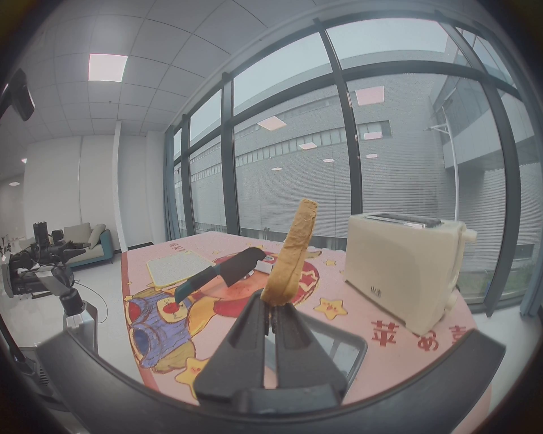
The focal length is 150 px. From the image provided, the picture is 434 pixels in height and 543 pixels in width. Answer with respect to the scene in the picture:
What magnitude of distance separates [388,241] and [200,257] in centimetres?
58.4

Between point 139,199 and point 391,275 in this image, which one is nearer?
point 391,275

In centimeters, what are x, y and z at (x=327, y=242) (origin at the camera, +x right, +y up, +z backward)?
(47.5, -22.1, -119.6)

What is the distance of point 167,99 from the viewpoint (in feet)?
5.849

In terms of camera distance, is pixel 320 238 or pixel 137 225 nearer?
pixel 320 238

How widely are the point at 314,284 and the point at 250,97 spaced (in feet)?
6.810

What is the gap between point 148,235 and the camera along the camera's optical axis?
286.5 centimetres

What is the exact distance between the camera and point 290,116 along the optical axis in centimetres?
127.1

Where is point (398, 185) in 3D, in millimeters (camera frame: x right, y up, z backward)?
(909, 223, -837)

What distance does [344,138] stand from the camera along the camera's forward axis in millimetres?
1018

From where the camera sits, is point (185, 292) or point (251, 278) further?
point (251, 278)

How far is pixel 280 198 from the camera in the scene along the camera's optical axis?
4.852ft

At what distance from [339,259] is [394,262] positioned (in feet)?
0.857

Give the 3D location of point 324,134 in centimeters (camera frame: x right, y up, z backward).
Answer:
(45.2, 70.4, -111.4)

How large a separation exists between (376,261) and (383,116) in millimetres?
1209

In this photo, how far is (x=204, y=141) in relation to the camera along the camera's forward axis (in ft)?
7.033

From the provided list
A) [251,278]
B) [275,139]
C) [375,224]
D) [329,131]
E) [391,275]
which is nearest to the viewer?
[391,275]

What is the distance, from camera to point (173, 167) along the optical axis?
2.926m

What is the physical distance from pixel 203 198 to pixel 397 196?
2611 millimetres

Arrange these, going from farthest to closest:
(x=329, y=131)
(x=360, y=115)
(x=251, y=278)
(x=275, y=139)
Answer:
1. (x=275, y=139)
2. (x=329, y=131)
3. (x=360, y=115)
4. (x=251, y=278)

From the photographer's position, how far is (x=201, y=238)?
0.816 metres

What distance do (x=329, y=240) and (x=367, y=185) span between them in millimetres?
529

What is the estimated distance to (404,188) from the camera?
809mm
